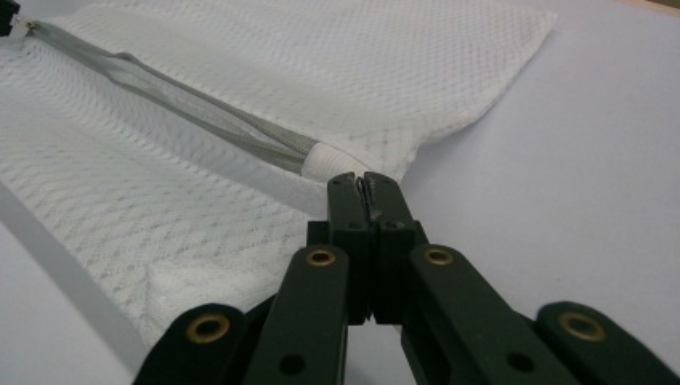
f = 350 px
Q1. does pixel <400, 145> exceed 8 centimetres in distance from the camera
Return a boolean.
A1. True

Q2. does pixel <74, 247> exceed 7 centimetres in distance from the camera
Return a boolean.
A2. True

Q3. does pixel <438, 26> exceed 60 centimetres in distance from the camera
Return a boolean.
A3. False

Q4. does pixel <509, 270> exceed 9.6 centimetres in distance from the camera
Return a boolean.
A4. True

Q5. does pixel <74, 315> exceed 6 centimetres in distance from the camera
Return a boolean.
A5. True

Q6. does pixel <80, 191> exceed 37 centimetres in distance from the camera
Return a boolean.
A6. False

